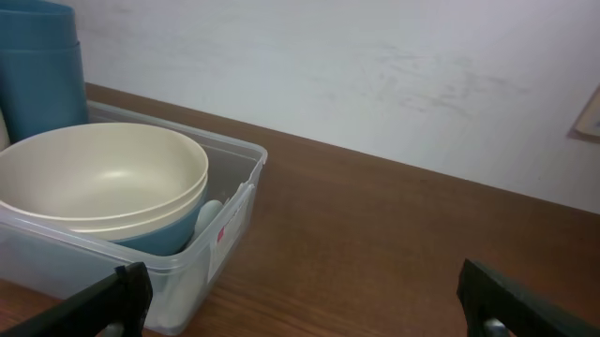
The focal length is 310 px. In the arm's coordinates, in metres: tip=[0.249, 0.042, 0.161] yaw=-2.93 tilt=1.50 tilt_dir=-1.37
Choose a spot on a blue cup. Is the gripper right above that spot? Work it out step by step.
Blue cup: at (42, 92)
Where the gripper would land: below the picture
Offset right in the picture ~ -0.237 m
Offset up in the picture ~ 0.214 m
Picture right, in the arm's axes = (cos(yaw), sin(yaw)) = (cos(-2.93), sin(-2.93)) = (-0.978, -0.210)
Picture up, in the arm's axes = (-sin(yaw), cos(yaw)) = (0.210, -0.978)
Move = offset right * picture right + offset up * picture up = -0.237 * (-0.978, -0.210) + 0.214 * (0.210, -0.978) = (0.277, -0.160) m
Target = tip + move = (0.249, 0.042) + (0.277, -0.160) = (0.526, -0.118) m
Distance to move = sqrt(0.277**2 + (-0.160)**2) = 0.320 m
Lined up (within 0.02 m)? 0.320 >= 0.02, so no
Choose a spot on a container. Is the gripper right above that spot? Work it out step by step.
Container: at (57, 260)
Where the gripper would land: below the picture
Offset right in the picture ~ -0.150 m
Offset up in the picture ~ 0.084 m
Picture right, in the arm's axes = (cos(yaw), sin(yaw)) = (cos(-2.93), sin(-2.93)) = (-0.978, -0.210)
Picture up, in the arm's axes = (-sin(yaw), cos(yaw)) = (0.210, -0.978)
Move = offset right * picture right + offset up * picture up = -0.150 * (-0.978, -0.210) + 0.084 * (0.210, -0.978) = (0.164, -0.051) m
Target = tip + move = (0.249, 0.042) + (0.164, -0.051) = (0.413, -0.009) m
Distance to move = sqrt(0.164**2 + (-0.051)**2) = 0.172 m
Lined up (within 0.02 m)? 0.172 >= 0.02, so no
